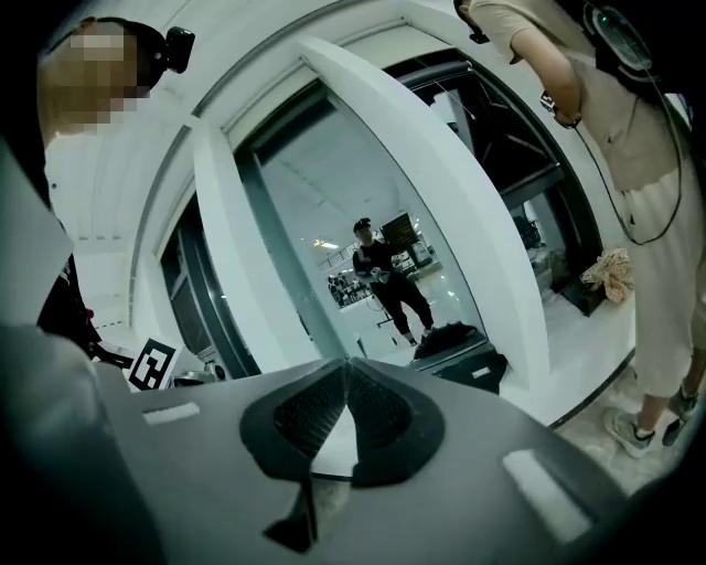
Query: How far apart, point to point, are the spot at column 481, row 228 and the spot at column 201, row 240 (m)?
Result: Roughly 2.015 m.
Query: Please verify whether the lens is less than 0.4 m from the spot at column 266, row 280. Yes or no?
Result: No.
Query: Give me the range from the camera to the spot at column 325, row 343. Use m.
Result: Roughly 1.017 m.
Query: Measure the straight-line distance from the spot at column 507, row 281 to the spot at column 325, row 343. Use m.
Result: Roughly 0.978 m.
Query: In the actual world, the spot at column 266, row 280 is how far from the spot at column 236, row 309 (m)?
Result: Roughly 0.185 m.
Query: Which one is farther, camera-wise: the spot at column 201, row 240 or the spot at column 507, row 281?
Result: The spot at column 201, row 240.
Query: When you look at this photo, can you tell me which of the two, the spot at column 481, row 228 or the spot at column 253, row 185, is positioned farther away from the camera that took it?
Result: The spot at column 253, row 185.
